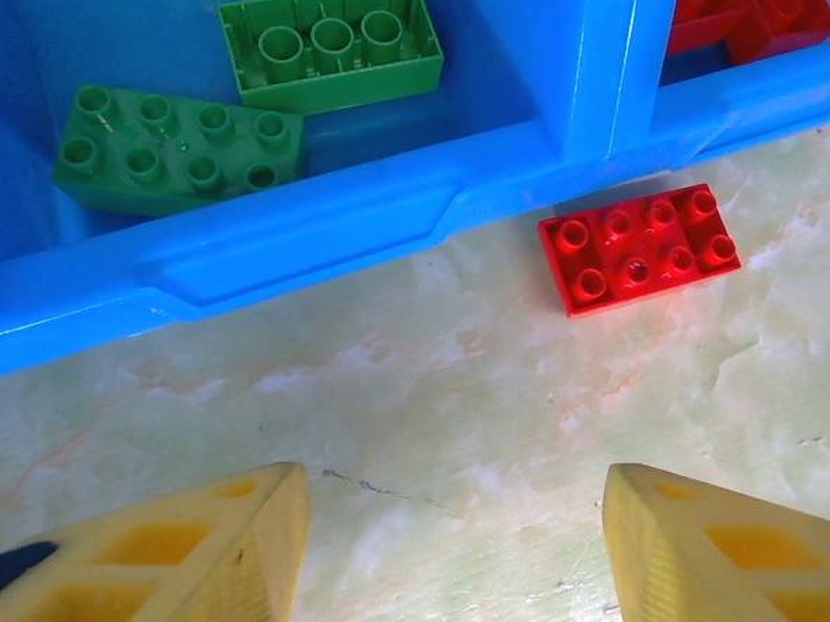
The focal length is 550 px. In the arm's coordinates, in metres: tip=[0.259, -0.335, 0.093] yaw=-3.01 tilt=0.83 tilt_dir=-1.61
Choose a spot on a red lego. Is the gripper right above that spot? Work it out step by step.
Red lego: at (628, 250)
Where the gripper would land: (407, 456)
Offset right in the image ≈ 0.066 m
Offset up in the image ≈ 0.064 m
Image right, in the arm's axes = (cos(yaw), sin(yaw)) = (cos(-3.01), sin(-3.01)) = (-0.991, -0.131)
Image up, in the arm's axes = (-sin(yaw), cos(yaw)) = (0.131, -0.991)
Move = offset right * image right + offset up * image up = 0.066 * (-0.991, -0.131) + 0.064 * (0.131, -0.991) = (-0.057, -0.072) m
New position = tip + move = (0.259, -0.335) + (-0.057, -0.072) = (0.202, -0.407) m
Distance to move = sqrt((-0.057)^2 + (-0.072)^2) = 0.092 m
Lined up (within 0.02 m)? 0.092 >= 0.02, so no
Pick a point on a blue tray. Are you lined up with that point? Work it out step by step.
Blue tray: at (559, 103)
Where the gripper would land: (407, 456)
Offset right in the image ≈ 0.026 m
Offset up in the image ≈ 0.080 m
Image right, in the arm's axes = (cos(yaw), sin(yaw)) = (cos(-3.01), sin(-3.01)) = (-0.991, -0.131)
Image up, in the arm's axes = (-sin(yaw), cos(yaw)) = (0.131, -0.991)
Move = offset right * image right + offset up * image up = 0.026 * (-0.991, -0.131) + 0.080 * (0.131, -0.991) = (-0.015, -0.083) m
New position = tip + move = (0.259, -0.335) + (-0.015, -0.083) = (0.244, -0.418) m
Distance to move = sqrt((-0.015)^2 + (-0.083)^2) = 0.084 m
Lined up (within 0.02 m)? 0.084 >= 0.02, so no
